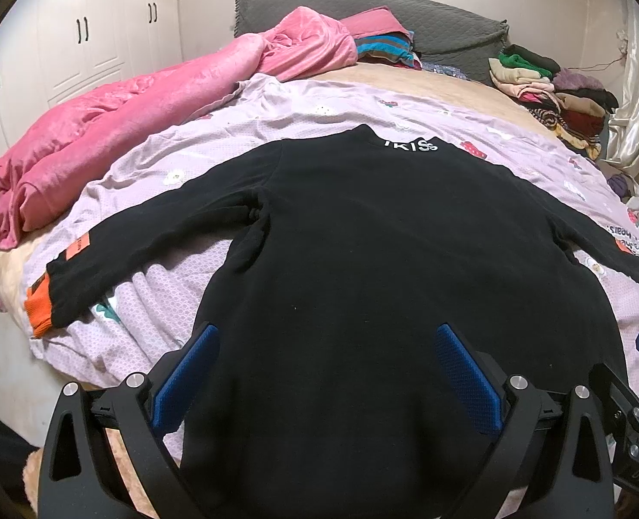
Query: Is it the case that pixel (518, 263) is closer to the camera than pixel (180, 375)? Answer in JSON.
Result: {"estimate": false}
Query: Between pixel (279, 232) and pixel (180, 375), what's the distance? [centimetres] Answer in JSON.
Result: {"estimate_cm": 16.9}
Query: How distant is pixel (432, 206) from pixel (183, 337)? [centimetres] Answer in JSON.
Result: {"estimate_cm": 25.8}
Query: How far do you reckon pixel (518, 263) is from pixel (245, 103)? [centimetres] Answer in JSON.
Result: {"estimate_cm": 66.1}
Query: depth of pixel (245, 103)
[centimetres] Answer in JSON.
Result: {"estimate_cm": 57.1}
Query: Give me the range from the camera to pixel (279, 232). [centimetres] Answer in JSON.
Result: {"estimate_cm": 23.2}
Query: Of pixel (175, 230) and pixel (432, 206), which sits deeper in the scene? Answer in JSON.
Result: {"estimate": "pixel (432, 206)"}
Query: From the camera, how far is pixel (183, 337)? [centimetres] Answer in JSON.
Result: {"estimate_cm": 15.8}
